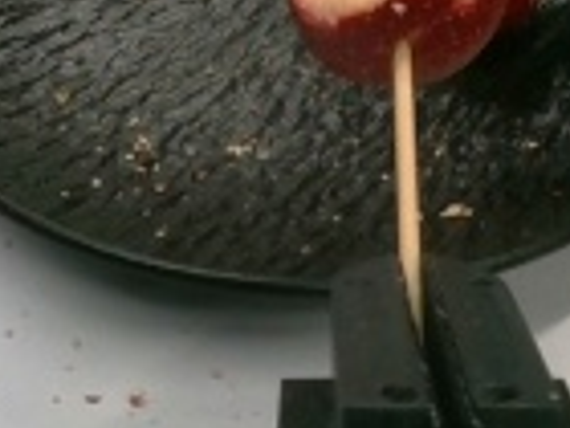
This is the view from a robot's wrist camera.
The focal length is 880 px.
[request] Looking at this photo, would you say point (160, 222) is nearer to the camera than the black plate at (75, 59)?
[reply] Yes
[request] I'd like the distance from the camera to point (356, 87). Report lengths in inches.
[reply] 9.5 inches
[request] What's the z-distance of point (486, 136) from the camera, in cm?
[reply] 22.4 centimeters
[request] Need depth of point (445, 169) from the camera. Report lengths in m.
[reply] 0.213 meters
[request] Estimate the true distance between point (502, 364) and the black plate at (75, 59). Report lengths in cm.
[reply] 18.1 centimeters
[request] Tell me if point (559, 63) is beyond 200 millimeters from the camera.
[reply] Yes
